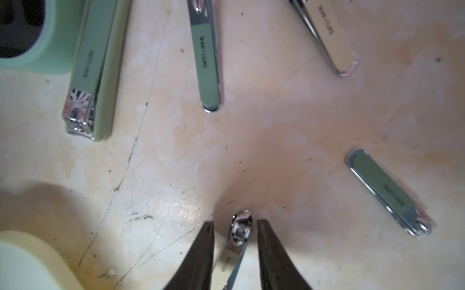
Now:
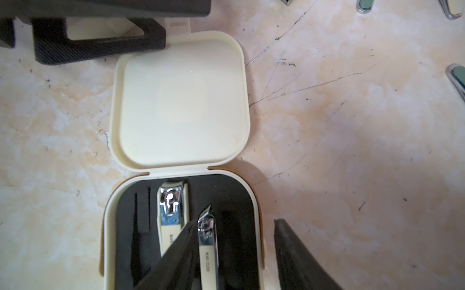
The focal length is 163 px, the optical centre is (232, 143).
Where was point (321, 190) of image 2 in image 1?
out of view
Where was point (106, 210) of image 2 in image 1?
out of view
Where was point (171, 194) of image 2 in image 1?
out of view
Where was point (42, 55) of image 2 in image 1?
moved
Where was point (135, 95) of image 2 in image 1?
out of view
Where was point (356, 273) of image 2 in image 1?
out of view
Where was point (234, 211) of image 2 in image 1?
out of view
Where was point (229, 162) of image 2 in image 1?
out of view
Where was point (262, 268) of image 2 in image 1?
out of view
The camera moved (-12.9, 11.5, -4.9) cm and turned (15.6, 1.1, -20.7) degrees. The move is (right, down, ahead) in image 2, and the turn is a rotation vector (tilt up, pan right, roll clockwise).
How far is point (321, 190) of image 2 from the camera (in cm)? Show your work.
In image 1: out of view, so can't triangulate
Depth by eye ≈ 12.9 cm
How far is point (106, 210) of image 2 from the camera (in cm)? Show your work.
In image 1: out of view, so can't triangulate
Depth by eye ≈ 13.0 cm
